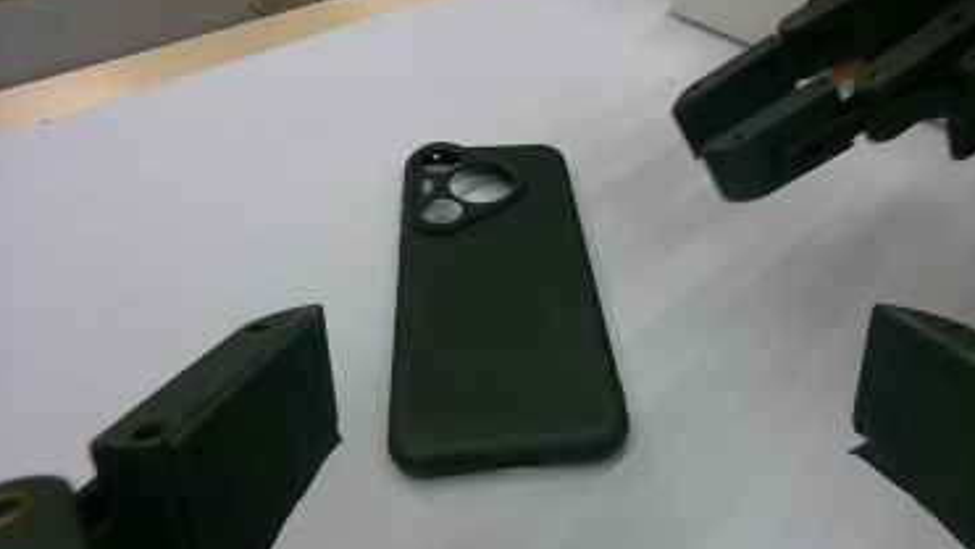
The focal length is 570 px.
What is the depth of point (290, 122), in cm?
30.8
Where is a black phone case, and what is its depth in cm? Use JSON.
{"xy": [505, 382], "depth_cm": 19.6}
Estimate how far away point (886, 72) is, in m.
0.157
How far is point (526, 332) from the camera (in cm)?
21.1
